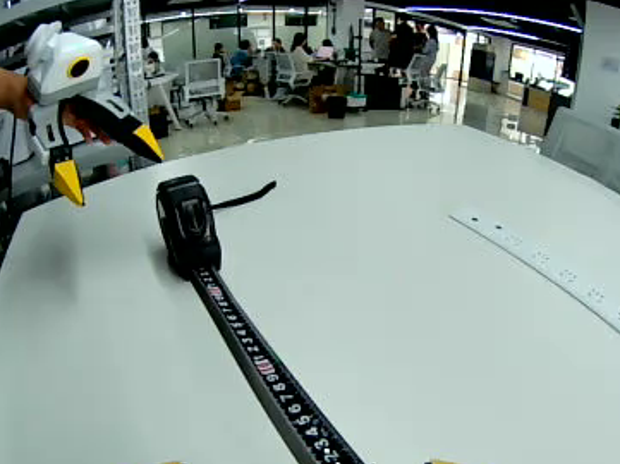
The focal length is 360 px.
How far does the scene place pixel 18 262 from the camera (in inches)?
14.78

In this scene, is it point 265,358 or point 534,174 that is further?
point 534,174

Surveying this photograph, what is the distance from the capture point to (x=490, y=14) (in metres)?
5.074

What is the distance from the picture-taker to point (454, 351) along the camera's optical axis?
0.833 feet

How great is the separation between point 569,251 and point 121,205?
644mm

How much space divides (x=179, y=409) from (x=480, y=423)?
0.202 meters

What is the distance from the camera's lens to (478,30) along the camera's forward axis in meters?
5.504

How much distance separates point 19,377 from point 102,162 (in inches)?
36.29

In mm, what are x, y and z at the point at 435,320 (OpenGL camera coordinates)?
(106, -72, -285)

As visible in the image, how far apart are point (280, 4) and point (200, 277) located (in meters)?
6.682

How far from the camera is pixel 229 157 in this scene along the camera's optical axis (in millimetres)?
674

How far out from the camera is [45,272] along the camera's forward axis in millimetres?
351

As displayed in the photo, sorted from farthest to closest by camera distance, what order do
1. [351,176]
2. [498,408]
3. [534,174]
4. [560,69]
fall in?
1. [560,69]
2. [534,174]
3. [351,176]
4. [498,408]

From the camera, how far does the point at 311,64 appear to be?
4.951 m

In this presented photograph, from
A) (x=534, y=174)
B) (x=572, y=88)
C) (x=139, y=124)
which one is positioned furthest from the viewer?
(x=572, y=88)

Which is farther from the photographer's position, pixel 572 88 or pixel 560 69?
pixel 560 69

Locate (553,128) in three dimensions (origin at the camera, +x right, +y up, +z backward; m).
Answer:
(0.711, 0.341, -0.873)

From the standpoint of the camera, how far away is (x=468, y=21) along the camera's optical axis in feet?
17.987

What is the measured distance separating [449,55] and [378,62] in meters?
1.583

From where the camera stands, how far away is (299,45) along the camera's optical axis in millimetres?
5024

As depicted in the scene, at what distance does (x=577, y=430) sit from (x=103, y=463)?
328 mm

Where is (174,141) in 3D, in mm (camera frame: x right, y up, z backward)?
(-1477, 1039, -3751)

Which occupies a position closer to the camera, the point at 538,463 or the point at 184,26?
the point at 538,463
